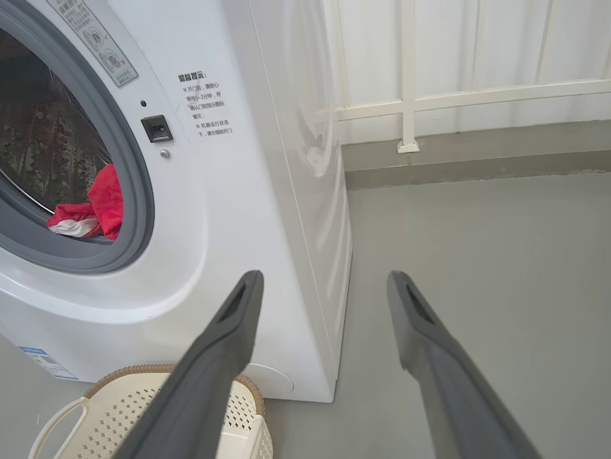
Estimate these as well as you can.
The point at (143, 375) is how far from the point at (366, 195)? Use m. Round it.

0.87m.

Looking at this photo, is the point at (366, 195) farther from the camera than the point at (143, 375)?

Yes.

Is distance camera to the point at (72, 391) smaller than 1m?

Yes.

Distance of the point at (508, 180) from the lens? Use m. Round it.

1.02m.

Estimate the real-world distance between the point at (498, 38) and the point at (387, 47). Use m. Round it.

0.34m.

